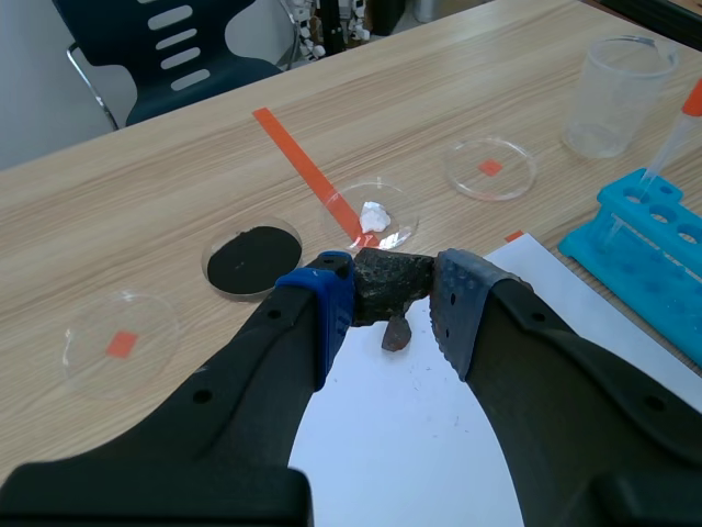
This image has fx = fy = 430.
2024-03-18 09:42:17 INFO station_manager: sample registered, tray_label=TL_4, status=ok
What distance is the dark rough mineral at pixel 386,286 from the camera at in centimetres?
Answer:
around 13.3 cm
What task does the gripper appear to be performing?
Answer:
Handling a dark rock sample
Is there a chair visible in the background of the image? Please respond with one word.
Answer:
Yes
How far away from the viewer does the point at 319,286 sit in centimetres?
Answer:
around 11.1 cm
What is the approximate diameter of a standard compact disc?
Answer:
About 12 centimetres
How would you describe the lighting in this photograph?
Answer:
Bright and fairly even
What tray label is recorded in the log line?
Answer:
TL_4
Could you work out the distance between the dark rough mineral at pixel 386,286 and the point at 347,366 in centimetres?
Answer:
around 19.2 cm
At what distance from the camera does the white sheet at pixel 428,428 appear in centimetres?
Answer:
around 28.4 cm
